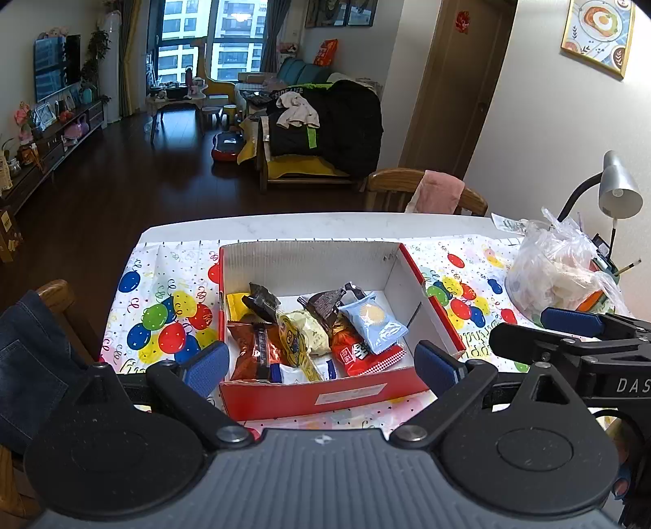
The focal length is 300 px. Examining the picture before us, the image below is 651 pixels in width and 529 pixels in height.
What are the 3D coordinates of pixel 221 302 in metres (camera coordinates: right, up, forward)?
(-0.117, -0.036, 0.341)

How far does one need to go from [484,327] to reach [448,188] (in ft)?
1.949

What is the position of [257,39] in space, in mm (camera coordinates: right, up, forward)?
(-988, 3526, 3580)

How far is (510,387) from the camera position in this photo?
0.270 ft

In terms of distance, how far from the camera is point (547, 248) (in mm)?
503

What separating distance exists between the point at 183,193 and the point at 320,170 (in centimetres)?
102.0

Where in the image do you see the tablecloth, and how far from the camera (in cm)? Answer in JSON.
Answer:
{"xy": [163, 318], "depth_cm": 41.7}

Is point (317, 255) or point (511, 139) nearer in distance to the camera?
point (317, 255)

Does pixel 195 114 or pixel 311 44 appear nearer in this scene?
pixel 311 44

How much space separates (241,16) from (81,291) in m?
4.403

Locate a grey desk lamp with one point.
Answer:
(619, 191)

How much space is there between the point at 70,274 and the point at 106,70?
340.8 cm

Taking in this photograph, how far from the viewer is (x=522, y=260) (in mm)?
554

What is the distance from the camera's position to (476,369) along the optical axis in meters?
0.089

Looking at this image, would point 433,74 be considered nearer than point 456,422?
No

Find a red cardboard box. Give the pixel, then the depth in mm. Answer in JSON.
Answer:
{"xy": [346, 401], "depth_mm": 341}

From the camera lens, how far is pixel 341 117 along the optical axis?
1.808 metres

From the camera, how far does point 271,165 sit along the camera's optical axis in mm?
1975

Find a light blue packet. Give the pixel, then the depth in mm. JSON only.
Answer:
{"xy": [374, 324], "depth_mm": 395}

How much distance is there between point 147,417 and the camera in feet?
0.193

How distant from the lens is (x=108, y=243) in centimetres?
153.7
